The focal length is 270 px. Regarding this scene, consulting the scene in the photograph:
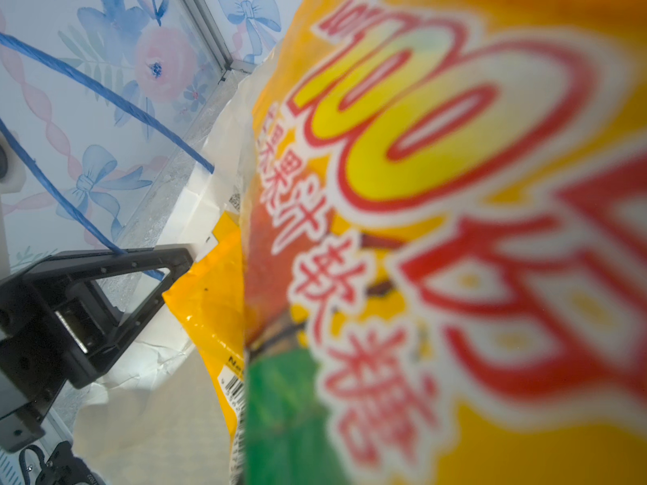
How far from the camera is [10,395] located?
103mm

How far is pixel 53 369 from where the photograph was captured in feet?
0.415

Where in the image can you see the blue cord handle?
[45,181]

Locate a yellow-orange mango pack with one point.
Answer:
(471, 251)

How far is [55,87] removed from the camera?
381 millimetres

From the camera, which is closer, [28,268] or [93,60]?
[28,268]

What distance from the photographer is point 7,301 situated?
10.7 centimetres

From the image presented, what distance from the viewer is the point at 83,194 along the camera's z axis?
0.469 meters

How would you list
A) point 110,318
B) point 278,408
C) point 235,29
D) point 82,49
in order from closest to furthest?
1. point 278,408
2. point 110,318
3. point 82,49
4. point 235,29

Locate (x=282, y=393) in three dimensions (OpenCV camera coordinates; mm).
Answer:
(-10, 32, 60)

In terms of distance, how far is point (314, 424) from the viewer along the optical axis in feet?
0.182

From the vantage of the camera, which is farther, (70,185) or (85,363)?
(70,185)

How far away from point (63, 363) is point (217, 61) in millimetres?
675

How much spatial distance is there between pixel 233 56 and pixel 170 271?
24.63 inches

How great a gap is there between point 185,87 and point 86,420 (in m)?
0.634

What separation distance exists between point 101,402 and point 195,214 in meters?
0.123

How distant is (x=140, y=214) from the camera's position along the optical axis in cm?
52.3

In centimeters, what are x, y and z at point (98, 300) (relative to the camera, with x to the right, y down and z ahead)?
(-13.5, 3.3, 14.7)

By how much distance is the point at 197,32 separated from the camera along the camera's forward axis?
1.821 ft
